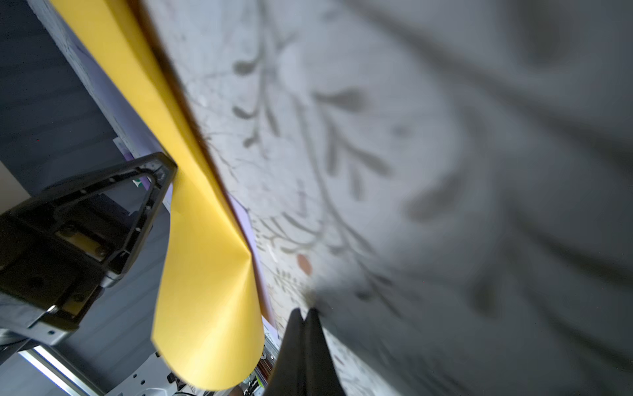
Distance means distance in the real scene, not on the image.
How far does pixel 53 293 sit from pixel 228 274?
96mm

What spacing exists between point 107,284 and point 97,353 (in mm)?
706

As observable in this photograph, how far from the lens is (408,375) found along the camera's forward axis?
60 millimetres

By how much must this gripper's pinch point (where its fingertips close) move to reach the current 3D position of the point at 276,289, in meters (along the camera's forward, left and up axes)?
(0.028, 0.018, 0.002)

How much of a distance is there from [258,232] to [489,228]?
0.080m

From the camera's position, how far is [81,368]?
0.566m

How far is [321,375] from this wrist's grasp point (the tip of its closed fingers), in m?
0.034

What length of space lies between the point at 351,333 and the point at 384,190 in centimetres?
6.0

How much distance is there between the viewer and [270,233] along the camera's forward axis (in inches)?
3.29

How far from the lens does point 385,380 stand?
7.4 centimetres

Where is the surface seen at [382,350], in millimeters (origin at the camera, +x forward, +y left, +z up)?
(64, -22, -42)

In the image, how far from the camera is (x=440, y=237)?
32 mm

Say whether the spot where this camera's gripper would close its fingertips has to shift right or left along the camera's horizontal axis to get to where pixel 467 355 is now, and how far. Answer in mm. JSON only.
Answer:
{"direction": "right", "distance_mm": 28}

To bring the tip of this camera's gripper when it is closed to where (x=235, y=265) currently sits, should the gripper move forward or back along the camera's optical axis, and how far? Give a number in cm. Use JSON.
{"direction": "forward", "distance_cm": 2.7}

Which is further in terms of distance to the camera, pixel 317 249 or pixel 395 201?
pixel 317 249

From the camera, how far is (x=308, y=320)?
8.4cm

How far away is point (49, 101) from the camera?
1.661 feet

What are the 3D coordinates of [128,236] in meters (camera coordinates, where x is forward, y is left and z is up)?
(0.139, 0.112, -0.024)

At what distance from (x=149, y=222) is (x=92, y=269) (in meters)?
0.037

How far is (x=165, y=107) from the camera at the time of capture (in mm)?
79

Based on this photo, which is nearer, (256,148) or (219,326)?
(256,148)

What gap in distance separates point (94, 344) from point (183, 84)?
826 mm

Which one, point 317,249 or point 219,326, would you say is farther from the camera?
point 219,326

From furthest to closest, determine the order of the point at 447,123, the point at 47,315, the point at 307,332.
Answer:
the point at 47,315 → the point at 307,332 → the point at 447,123

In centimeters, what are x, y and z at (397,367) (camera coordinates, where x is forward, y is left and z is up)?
(6.3, -2.6, -4.6)

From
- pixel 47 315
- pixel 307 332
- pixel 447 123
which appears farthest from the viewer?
pixel 47 315

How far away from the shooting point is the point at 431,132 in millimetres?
26
